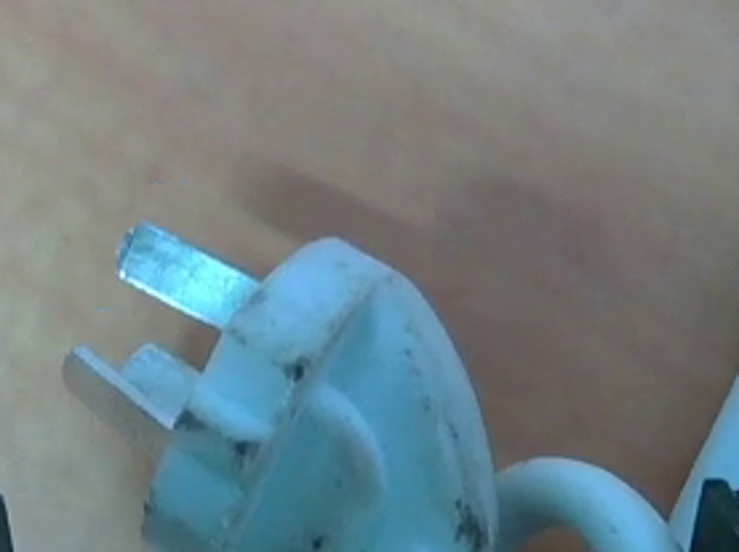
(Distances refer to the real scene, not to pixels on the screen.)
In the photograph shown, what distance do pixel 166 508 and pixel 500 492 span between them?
3.3 cm

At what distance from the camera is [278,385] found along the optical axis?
0.290 feet

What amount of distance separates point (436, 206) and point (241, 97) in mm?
27

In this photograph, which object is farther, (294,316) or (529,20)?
(529,20)

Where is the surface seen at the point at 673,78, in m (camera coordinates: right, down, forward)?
(0.036, -0.023, 0.123)

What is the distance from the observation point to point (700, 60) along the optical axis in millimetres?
123

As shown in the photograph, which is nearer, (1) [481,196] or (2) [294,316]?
(2) [294,316]

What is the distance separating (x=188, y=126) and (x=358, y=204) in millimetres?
23

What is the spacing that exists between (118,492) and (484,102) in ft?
0.202

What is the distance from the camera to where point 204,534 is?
0.293ft

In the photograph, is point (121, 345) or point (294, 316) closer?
point (294, 316)

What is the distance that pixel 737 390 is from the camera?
115 millimetres

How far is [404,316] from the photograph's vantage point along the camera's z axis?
0.094 metres

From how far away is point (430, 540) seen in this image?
0.094 metres

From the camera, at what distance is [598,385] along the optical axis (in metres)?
0.120

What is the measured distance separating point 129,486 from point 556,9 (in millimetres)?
75

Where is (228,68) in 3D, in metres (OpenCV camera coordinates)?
(-0.017, -0.025, 0.125)

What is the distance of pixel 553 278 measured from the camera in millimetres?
121

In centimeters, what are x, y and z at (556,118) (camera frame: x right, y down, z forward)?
(2.2, -1.9, 12.3)

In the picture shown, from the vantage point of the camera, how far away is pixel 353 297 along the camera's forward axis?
0.092 metres

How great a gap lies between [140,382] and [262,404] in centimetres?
1.9
